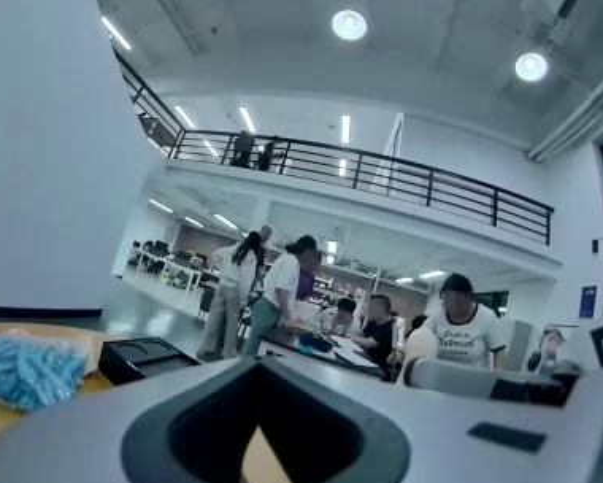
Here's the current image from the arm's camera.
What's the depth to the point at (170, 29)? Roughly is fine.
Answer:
Roughly 3.8 metres from the viewpoint.
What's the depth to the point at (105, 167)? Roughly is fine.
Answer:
Roughly 1.7 metres from the viewpoint.
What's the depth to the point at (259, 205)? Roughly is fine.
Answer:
Roughly 3.9 metres from the viewpoint.
